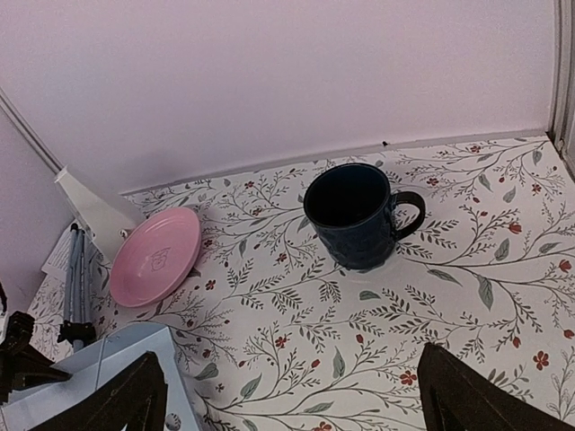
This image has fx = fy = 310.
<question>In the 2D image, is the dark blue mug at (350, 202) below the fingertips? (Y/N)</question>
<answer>N.</answer>
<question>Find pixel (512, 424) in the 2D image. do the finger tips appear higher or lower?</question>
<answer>Higher.</answer>
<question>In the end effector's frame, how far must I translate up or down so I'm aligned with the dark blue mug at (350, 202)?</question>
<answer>1.8 in down.</answer>
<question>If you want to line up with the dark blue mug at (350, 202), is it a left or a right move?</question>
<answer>right</answer>
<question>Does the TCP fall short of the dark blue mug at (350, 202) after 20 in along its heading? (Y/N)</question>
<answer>N.</answer>
